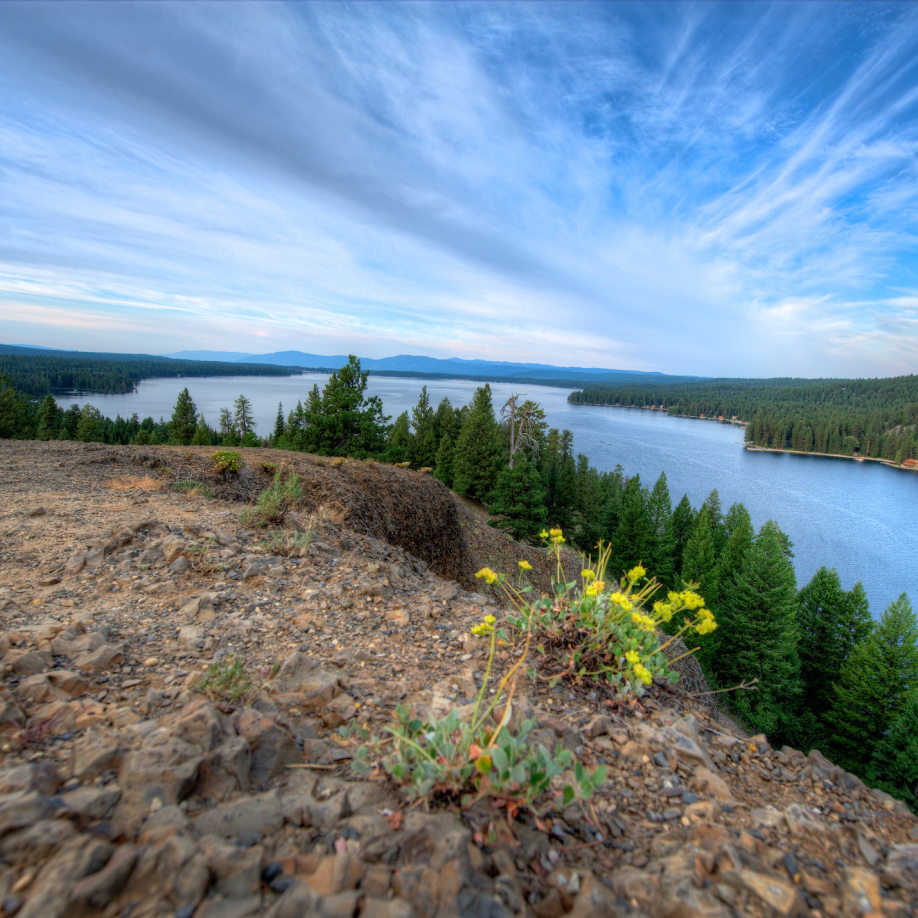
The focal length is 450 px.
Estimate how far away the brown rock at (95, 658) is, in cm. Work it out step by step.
Edge pixels: (76, 667), (122, 650)
Physical size: about 31.1 cm
Size in the image = sqrt((122 - 76)^2 + (667 - 650)^2) = 49 px
Distance = focal length * physical size / size in the image = 450 * 31.1 / 49 = 285.6 cm
